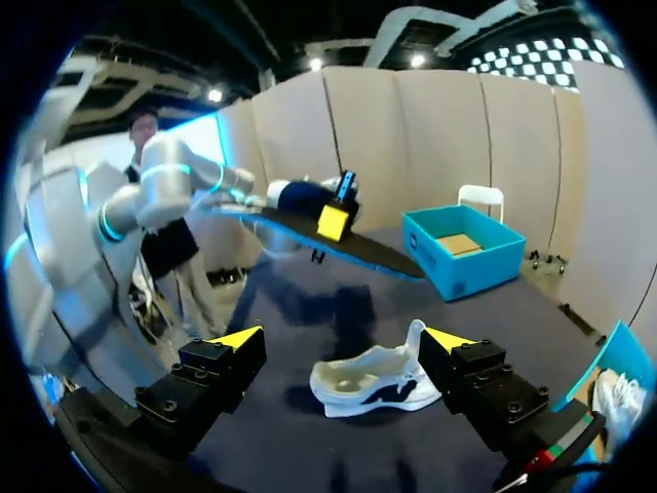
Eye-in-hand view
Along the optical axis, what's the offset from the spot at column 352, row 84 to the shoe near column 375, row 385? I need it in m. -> Roughly -1.05 m.
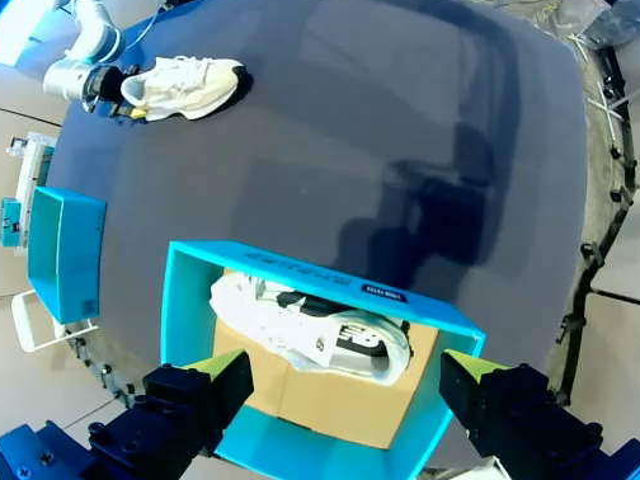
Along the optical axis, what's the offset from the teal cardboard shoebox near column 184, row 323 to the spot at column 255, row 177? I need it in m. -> Roughly 0.08 m.
